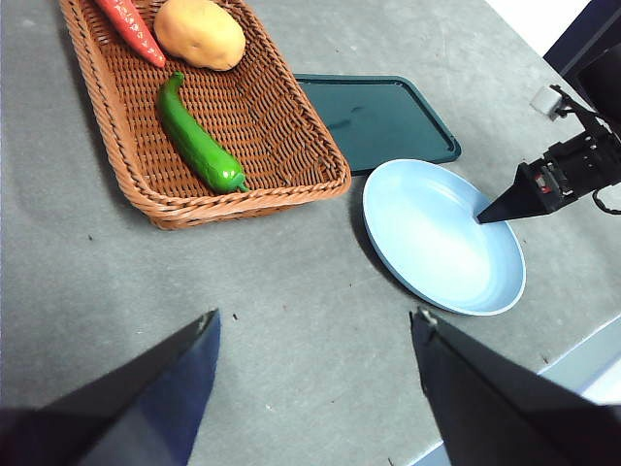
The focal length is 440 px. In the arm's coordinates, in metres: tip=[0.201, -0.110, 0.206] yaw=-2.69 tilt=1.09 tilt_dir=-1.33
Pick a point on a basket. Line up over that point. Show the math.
Basket: at (116, 127)
Going straight down, the gripper lands: below the picture
Error right in the picture ≈ -0.106 m
Error up in the picture ≈ 0.203 m
Picture right, in the arm's axes = (cos(yaw), sin(yaw)) = (cos(-2.69), sin(-2.69)) = (-0.900, -0.436)
Picture up, in the arm's axes = (-sin(yaw), cos(yaw)) = (0.436, -0.900)
Move = error right × picture right + error up × picture up = -0.106 × (-0.900, -0.436) + 0.203 × (0.436, -0.900) = (0.184, -0.136) m
Goal = tip + move = (0.201, -0.110) + (0.184, -0.136) = (0.385, -0.246) m
Length of the move = √(0.184² + (-0.136)²) = 0.229 m
Lined up before moving (within 0.02 m)? 0.229 ≥ 0.02, so no
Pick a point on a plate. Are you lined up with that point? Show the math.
Plate: at (456, 281)
Going straight down, the gripper lands: below the picture
Error right in the picture ≈ 0.234 m
Error up in the picture ≈ 0.194 m
Picture right, in the arm's axes = (cos(yaw), sin(yaw)) = (cos(-2.69), sin(-2.69)) = (-0.900, -0.436)
Picture up, in the arm's axes = (-sin(yaw), cos(yaw)) = (0.436, -0.900)
Move = error right × picture right + error up × picture up = 0.234 × (-0.900, -0.436) + 0.194 × (0.436, -0.900) = (-0.126, -0.277) m
Goal = tip + move = (0.201, -0.110) + (-0.126, -0.277) = (0.075, -0.387) m
Length of the move = √((-0.126)² + (-0.277)²) = 0.304 m
Lined up (within 0.02 m)? 0.304 ≥ 0.02, so no
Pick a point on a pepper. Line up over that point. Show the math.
Pepper: at (200, 145)
Going straight down, the gripper lands: below the picture
Error right in the picture ≈ -0.048 m
Error up in the picture ≈ 0.233 m
Picture right, in the arm's axes = (cos(yaw), sin(yaw)) = (cos(-2.69), sin(-2.69)) = (-0.900, -0.436)
Picture up, in the arm's axes = (-sin(yaw), cos(yaw)) = (0.436, -0.900)
Move = error right × picture right + error up × picture up = -0.048 × (-0.900, -0.436) + 0.233 × (0.436, -0.900) = (0.145, -0.189) m
Goal = tip + move = (0.201, -0.110) + (0.145, -0.189) = (0.346, -0.299) m
Length of the move = √(0.145² + (-0.189)²) = 0.238 m
Lined up before moving (within 0.02 m)? 0.238 ≥ 0.02, so no
